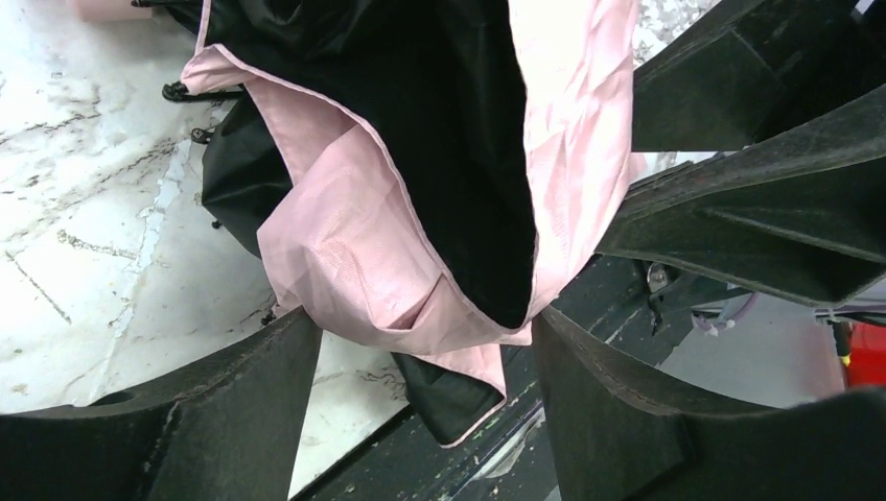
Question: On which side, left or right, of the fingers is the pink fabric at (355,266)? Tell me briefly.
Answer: My answer: left.

